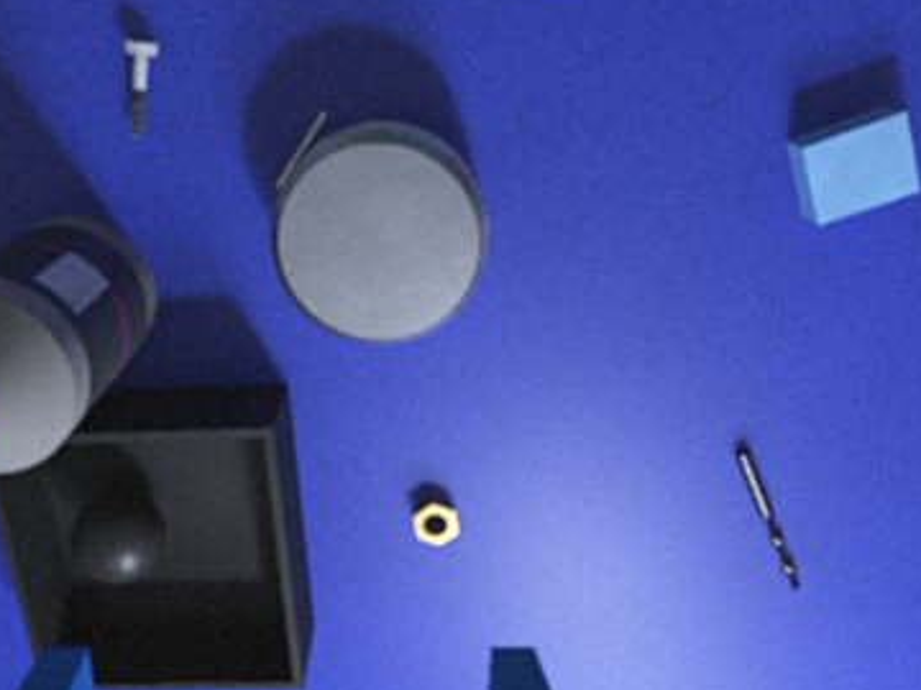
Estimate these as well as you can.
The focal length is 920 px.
Measured from the fingertips, the tray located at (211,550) is 33 centimetres away.
The left/right displacement of the bottle relative to the tool tip is 10 centimetres to the left.
Compared with the fingertips, the nut sits off to the side by 4 centimetres to the right.
The distance from the fingertips to the driver bit located at (300,149) is 28 centimetres.
To face the block located at (853,164) head-on, the hand should translate 20 centimetres to the right and 3 centimetres up.
The horizontal offset in the image from the tool tip to the bolt is 8 centimetres to the left.
Right now, the can is 24 centimetres from the gripper tips.
